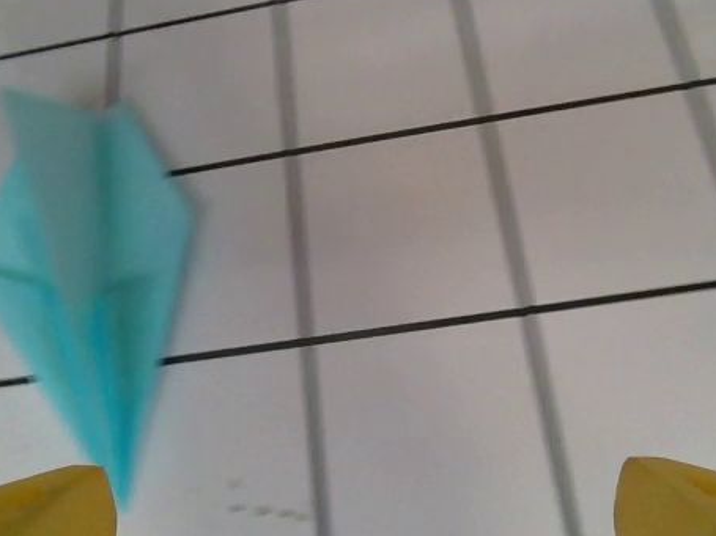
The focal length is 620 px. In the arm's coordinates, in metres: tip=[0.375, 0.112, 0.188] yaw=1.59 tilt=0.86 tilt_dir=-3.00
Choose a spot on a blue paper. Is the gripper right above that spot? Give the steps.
Blue paper: at (76, 261)
Spot straight below the gripper: (424, 512)
Offset right in the image ~ -0.155 m
Offset up in the image ~ 0.112 m
Image right, in the arm's axes = (cos(yaw), sin(yaw)) = (cos(1.59), sin(1.59)) = (-0.019, 1.000)
Image up, in the arm's axes = (-sin(yaw), cos(yaw)) = (-1.000, -0.019)
Move = offset right * image right + offset up * image up = -0.155 * (-0.019, 1.000) + 0.112 * (-1.000, -0.019) = (-0.109, -0.157) m
Goal = tip + move = (0.375, 0.112) + (-0.109, -0.157) = (0.266, -0.045) m
Length of the move = sqrt((-0.109)**2 + (-0.157)**2) = 0.191 m
Lined up (within 0.02 m)? 0.191 >= 0.02, so no
